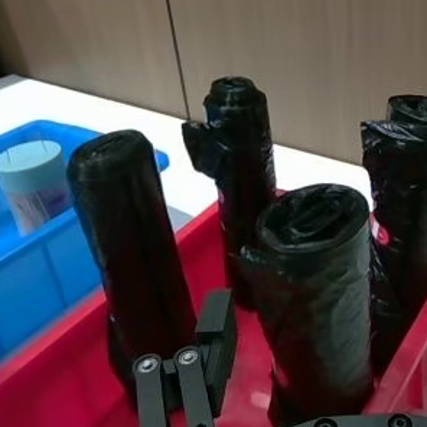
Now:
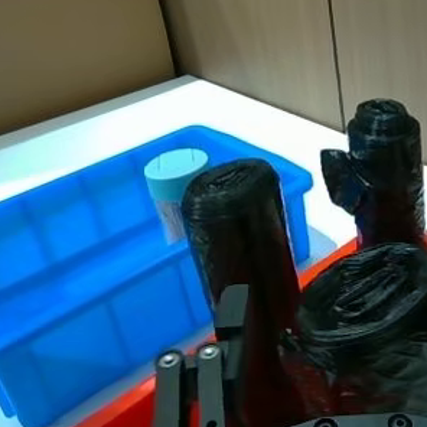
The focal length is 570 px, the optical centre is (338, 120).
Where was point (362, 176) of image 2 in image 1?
[221, 142]
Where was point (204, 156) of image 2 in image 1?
[56, 146]
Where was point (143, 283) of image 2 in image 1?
[11, 267]
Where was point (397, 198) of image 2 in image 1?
[252, 157]
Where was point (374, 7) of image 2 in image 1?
[211, 1]
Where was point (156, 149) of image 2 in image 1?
out of view
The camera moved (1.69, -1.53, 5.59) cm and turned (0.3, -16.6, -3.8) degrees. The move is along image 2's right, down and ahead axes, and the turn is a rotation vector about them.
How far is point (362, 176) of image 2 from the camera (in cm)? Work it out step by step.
Match in image 1: (221, 142)
Lens distortion: small
Corrected for the turn = (221, 142) rotated by (-0.3, 16.6, 3.8) degrees = (386, 142)
Parallax in y = 142 - 176 = -34 px
Pixels from centre = 142 - 120 = 22 px
Depth = (focal length * move down - pixels from centre * move ahead) / parallax = (570 * (-1.53) - 22 * 5.59) / (-34) = (-872.1 - 122.98) / (-34) = -995.08 / (-34) = 29.3 cm
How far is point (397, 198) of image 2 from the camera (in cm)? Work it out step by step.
Match in image 1: (252, 157)
Lens distortion: small
Corrected for the turn = (252, 157) rotated by (-0.3, 16.6, 3.8) degrees = (416, 160)
Parallax in y = 160 - 198 = -38 px
Pixels from centre = 160 - 120 = 40 px
Depth = (focal length * move down - pixels from centre * move ahead) / parallax = (570 * (-1.53) - 40 * 5.59) / (-38) = (-872.1 - 223.6) / (-38) = -1095.7 / (-38) = 28.8 cm
